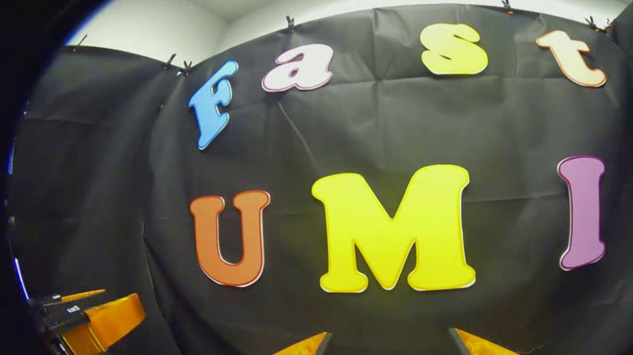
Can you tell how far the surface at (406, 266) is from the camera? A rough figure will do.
0.49 m
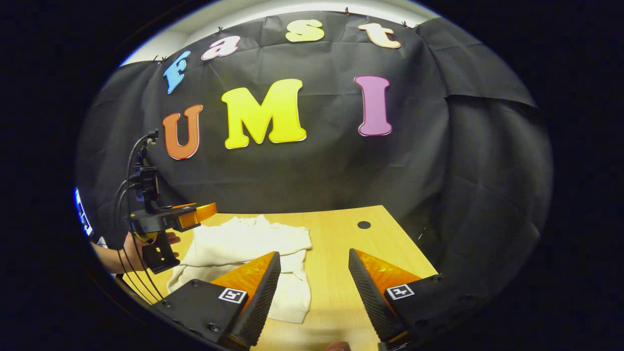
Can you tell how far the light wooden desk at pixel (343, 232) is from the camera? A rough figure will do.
0.56 m
